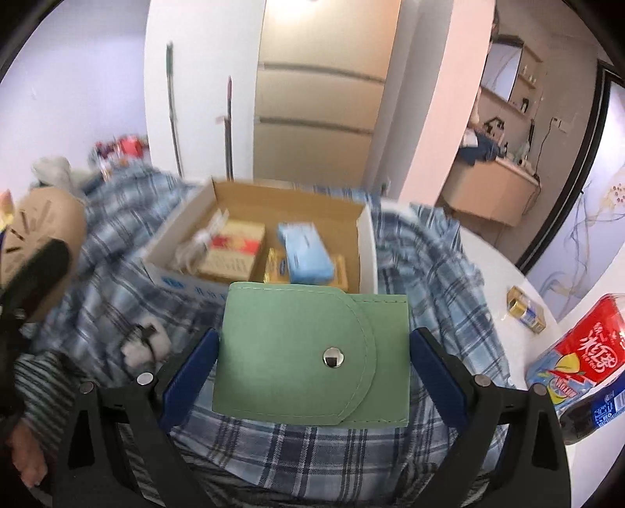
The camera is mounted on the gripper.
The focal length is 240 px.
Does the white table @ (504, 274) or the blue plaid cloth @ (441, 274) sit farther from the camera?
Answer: The white table is deeper.
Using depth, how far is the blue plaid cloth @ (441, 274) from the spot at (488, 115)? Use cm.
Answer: It's about 172.7 centimeters.
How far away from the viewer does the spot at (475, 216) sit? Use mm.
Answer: It's roughly 1716 millimeters from the lens.
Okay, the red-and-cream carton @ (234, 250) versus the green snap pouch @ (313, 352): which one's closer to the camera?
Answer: The green snap pouch is in front.
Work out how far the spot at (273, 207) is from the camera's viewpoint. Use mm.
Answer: Around 350 millimeters.
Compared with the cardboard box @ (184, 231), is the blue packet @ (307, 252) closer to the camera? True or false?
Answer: True
